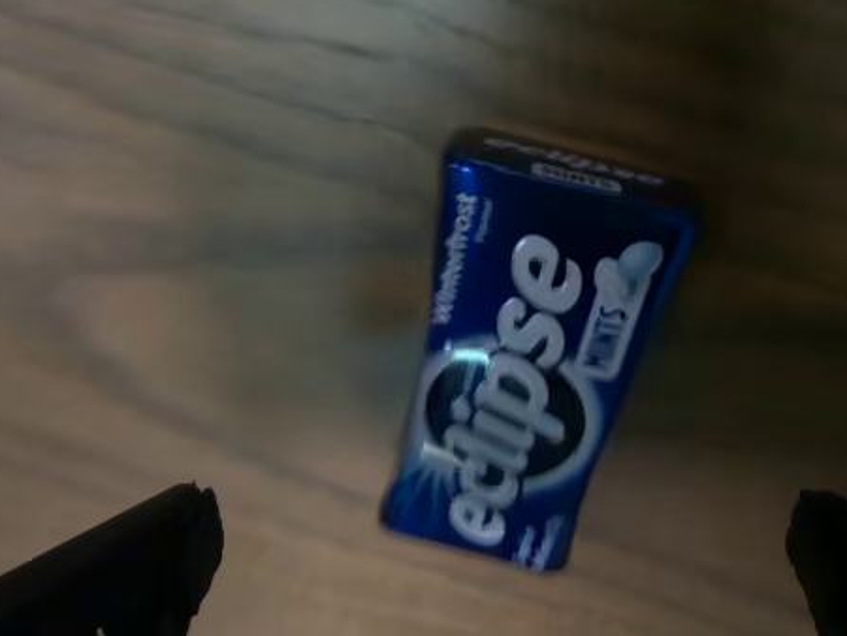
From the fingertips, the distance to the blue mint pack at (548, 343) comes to 2.7 cm.
